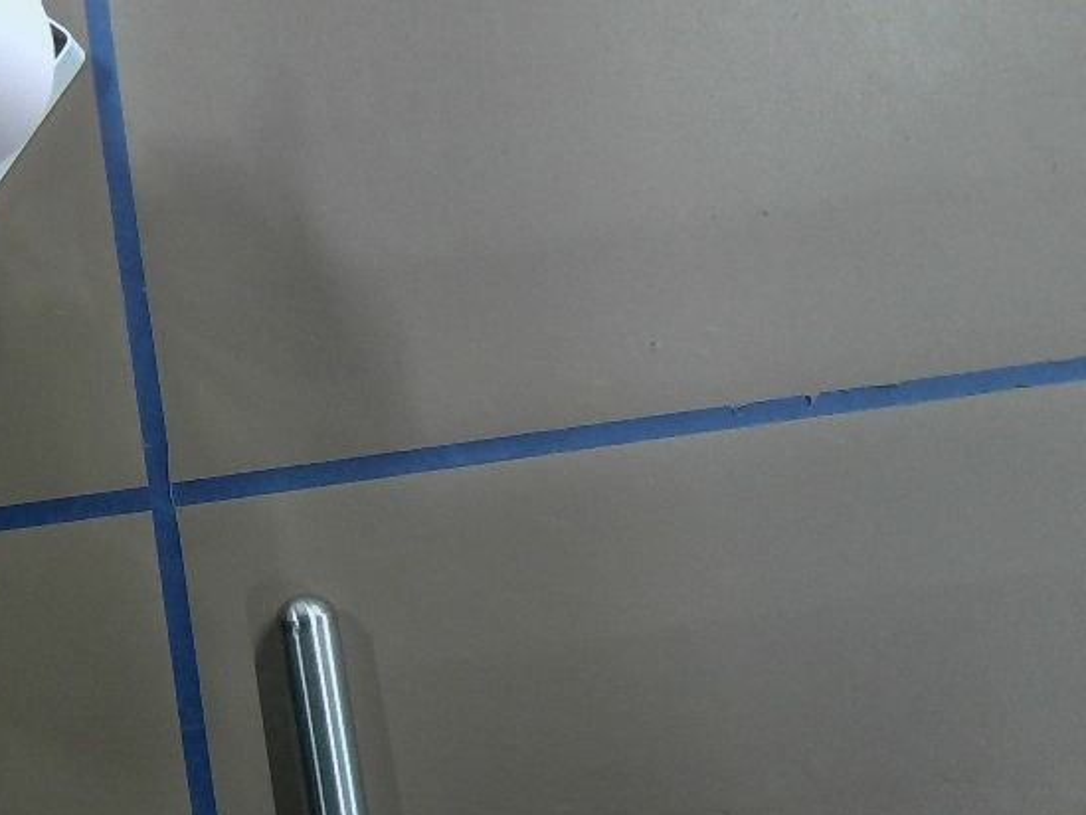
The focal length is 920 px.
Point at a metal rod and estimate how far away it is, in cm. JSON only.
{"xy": [315, 653], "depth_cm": 35.0}
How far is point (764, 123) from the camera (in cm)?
37.8
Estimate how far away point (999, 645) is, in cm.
37.3
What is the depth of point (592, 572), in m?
0.370
